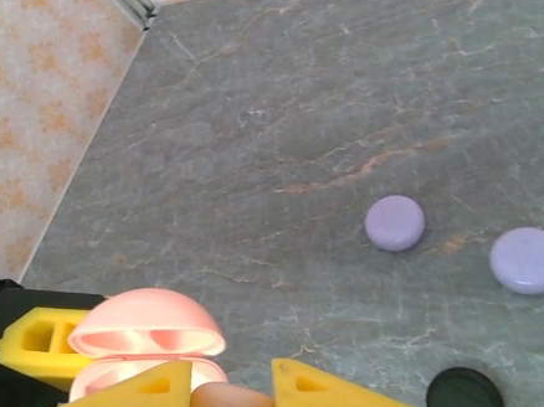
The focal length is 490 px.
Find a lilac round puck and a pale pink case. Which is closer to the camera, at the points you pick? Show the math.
Lilac round puck: pixel (529, 259), depth ≈ 34.1 cm
Pale pink case: pixel (139, 329), depth ≈ 14.6 cm
Depths: 14.6 < 34.1
Closer: pale pink case
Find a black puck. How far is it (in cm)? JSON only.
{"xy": [462, 397], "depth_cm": 32.6}
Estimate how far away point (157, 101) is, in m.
0.704
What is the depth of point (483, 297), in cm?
36.3
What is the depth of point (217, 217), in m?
0.540
